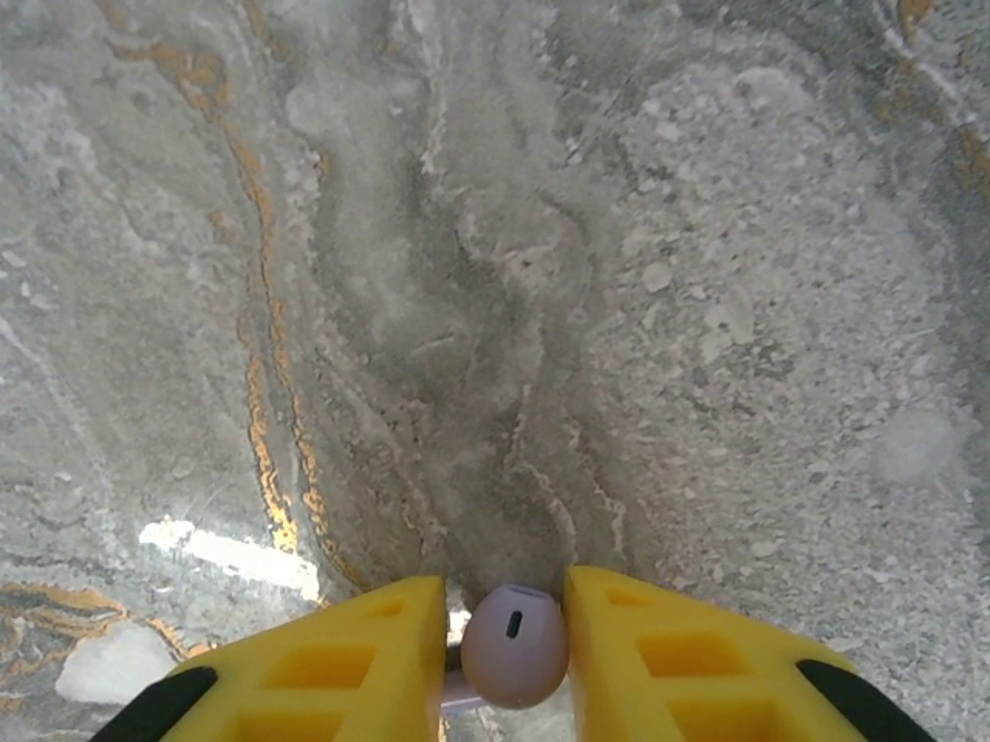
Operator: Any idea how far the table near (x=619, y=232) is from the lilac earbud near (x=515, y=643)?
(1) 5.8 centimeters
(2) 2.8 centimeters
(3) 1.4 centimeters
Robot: 1
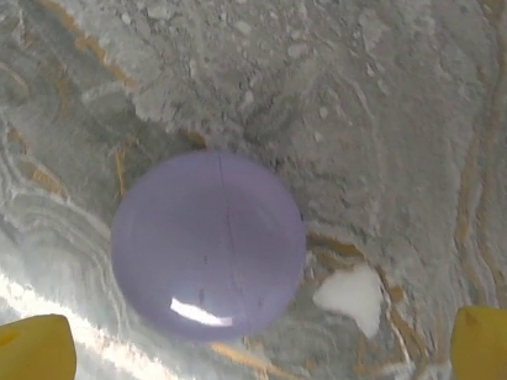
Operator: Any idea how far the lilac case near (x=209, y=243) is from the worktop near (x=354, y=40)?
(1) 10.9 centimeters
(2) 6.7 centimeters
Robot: 2
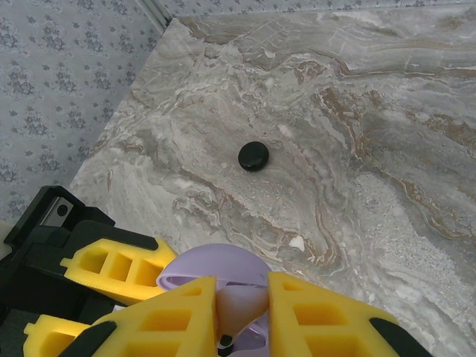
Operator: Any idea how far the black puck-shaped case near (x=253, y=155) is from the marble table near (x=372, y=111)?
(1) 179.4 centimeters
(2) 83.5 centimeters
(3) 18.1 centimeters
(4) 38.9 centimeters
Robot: 3
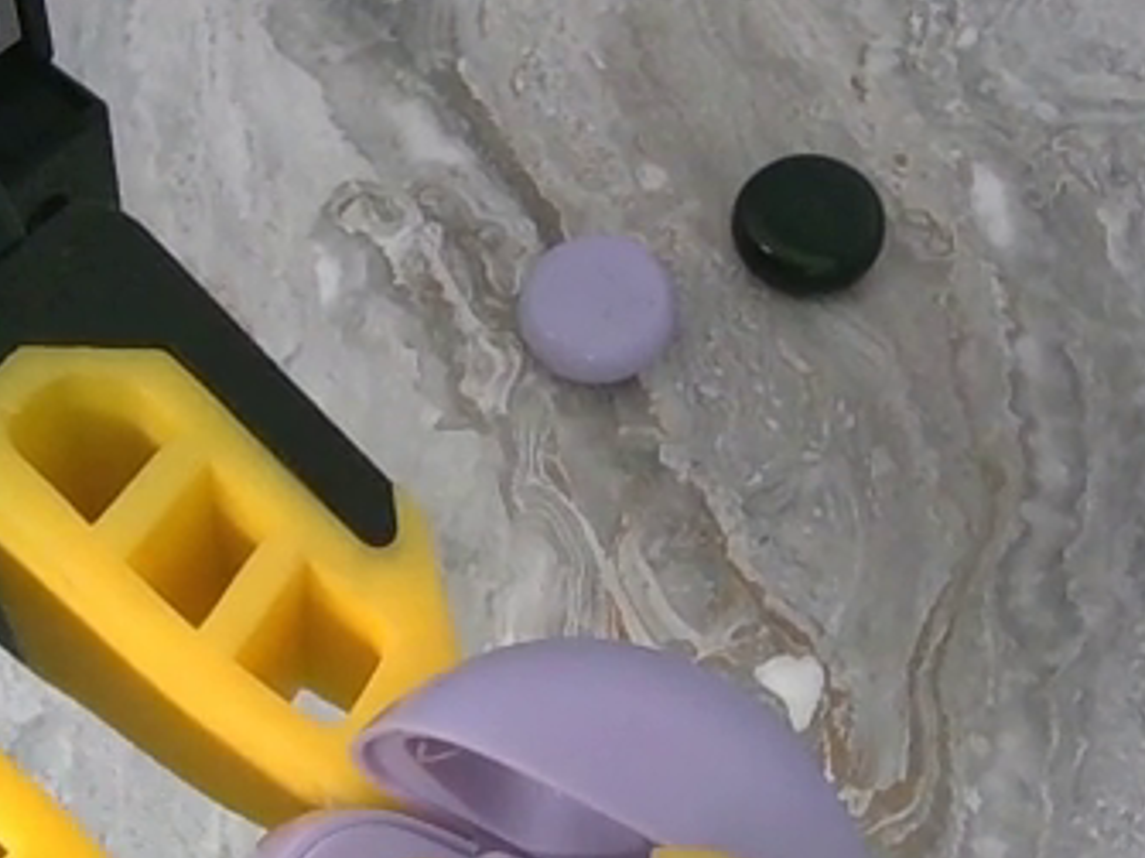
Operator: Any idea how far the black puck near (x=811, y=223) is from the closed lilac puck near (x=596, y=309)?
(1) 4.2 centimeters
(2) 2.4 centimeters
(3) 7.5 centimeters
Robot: 3
